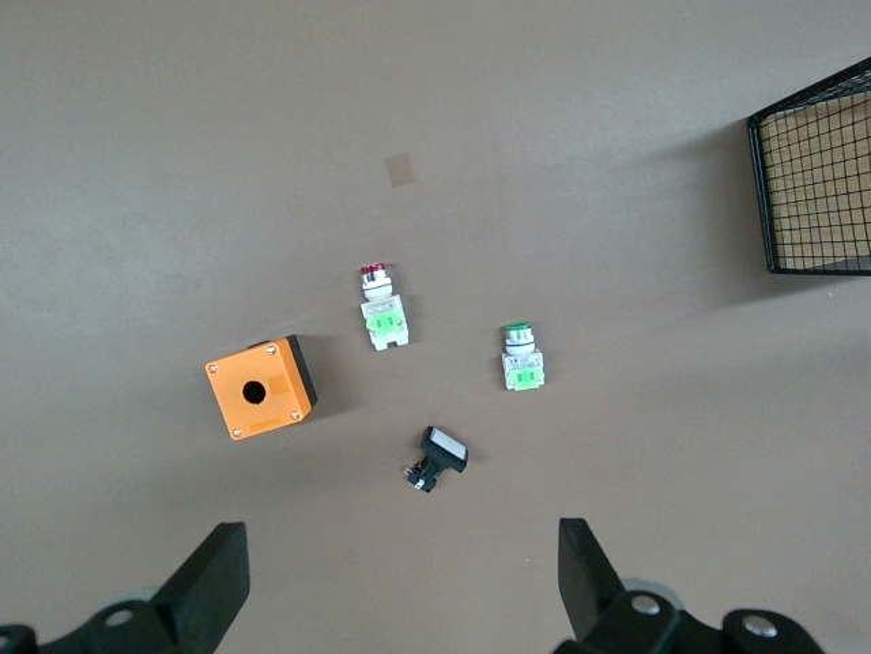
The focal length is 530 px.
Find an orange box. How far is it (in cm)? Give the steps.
Pixel: (261, 384)
Edge pixels: (218, 403), (308, 372)
Apparent span = √((308 - 218)² + (403 - 372)²) = 95 px
Actual span ≈ 8.7 cm
Distance from the camera = focal length · actual span / apparent span = 530 · 8.7 / 95 = 48.5 cm
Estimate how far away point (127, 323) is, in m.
0.536
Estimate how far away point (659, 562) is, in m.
0.575
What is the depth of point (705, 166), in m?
0.517
